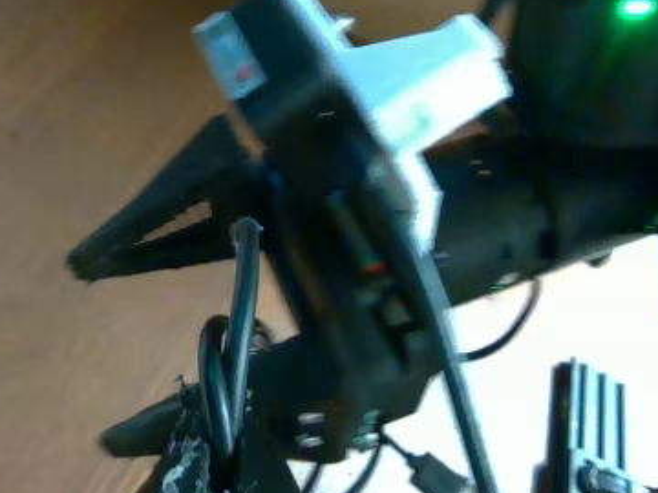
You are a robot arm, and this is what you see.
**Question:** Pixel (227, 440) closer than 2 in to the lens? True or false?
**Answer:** false

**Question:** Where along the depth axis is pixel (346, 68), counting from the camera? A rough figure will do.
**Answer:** 5 in

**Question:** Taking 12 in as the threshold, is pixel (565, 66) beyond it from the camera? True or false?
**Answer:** false

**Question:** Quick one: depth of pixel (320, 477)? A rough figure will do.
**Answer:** 19 in

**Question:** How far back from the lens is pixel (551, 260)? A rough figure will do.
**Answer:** 8 in

